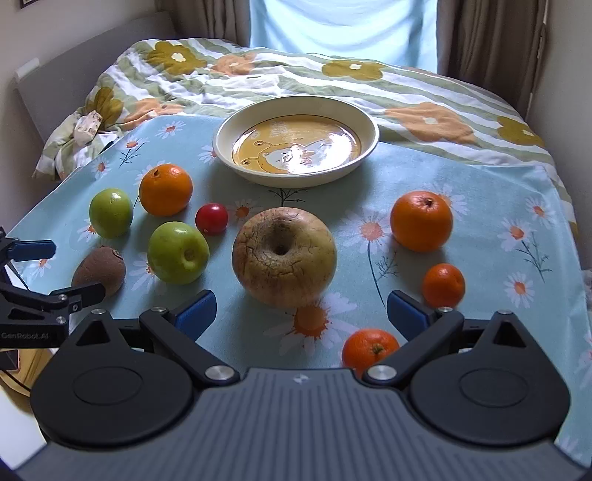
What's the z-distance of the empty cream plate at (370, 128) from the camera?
322 mm

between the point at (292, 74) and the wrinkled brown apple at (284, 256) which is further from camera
the point at (292, 74)

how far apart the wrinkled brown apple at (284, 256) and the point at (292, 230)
18 mm

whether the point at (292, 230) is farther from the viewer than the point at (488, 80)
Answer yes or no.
no

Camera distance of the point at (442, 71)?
1166 mm

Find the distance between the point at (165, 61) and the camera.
1036 mm

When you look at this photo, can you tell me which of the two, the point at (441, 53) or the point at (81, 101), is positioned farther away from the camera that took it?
the point at (441, 53)

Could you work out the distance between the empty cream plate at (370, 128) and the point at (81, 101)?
1366 mm

